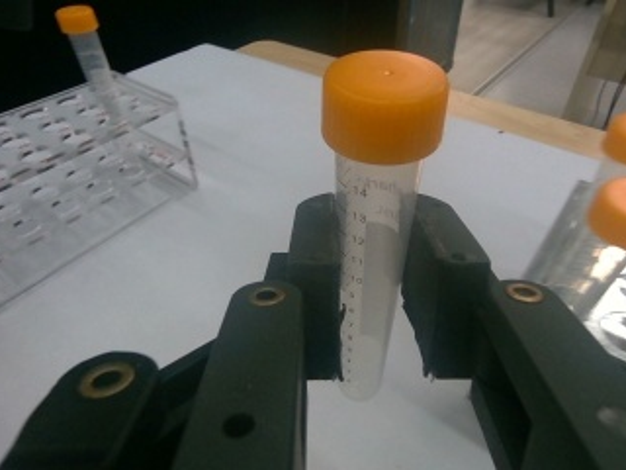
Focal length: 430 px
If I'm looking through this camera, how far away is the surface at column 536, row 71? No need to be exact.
It's roughly 214 cm from the lens.
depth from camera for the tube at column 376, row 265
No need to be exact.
Approximately 9 cm.
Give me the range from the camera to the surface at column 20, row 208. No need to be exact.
The camera is 27 cm from the surface at column 20, row 208.
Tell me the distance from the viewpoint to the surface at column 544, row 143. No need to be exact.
40 cm, roughly.
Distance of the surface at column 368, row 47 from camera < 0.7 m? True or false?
False
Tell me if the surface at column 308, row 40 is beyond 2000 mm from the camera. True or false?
False
